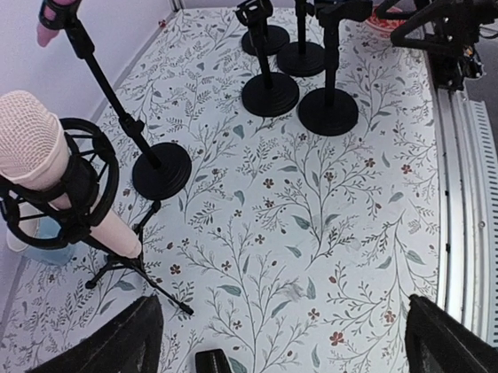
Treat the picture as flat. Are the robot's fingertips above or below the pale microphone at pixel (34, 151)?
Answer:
below
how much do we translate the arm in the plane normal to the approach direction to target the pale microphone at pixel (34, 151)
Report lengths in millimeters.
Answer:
135 left / 39 up
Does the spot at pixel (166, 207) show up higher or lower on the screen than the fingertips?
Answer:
higher
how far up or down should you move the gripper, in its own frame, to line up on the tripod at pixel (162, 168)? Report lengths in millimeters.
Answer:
130 down
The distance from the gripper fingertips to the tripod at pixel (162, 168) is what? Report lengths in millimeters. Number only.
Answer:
446
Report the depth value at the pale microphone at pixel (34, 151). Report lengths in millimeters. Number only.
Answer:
127
